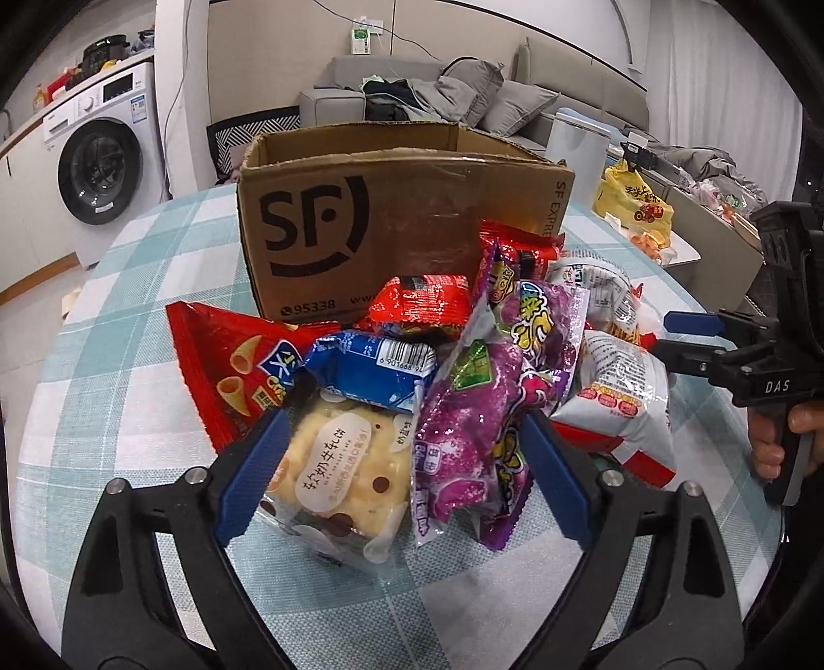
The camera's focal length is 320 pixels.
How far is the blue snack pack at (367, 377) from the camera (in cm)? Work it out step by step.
Physical size ~ 3.8 cm
Opposite edges: (363, 401), (376, 336)
Size in the image = sqrt((376 - 363)**2 + (401 - 336)**2) = 66 px
Depth = focal length * physical size / size in the image = 320 * 3.8 / 66 = 18.4 cm
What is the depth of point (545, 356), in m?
0.184
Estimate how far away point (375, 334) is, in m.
0.187
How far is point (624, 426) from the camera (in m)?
0.144
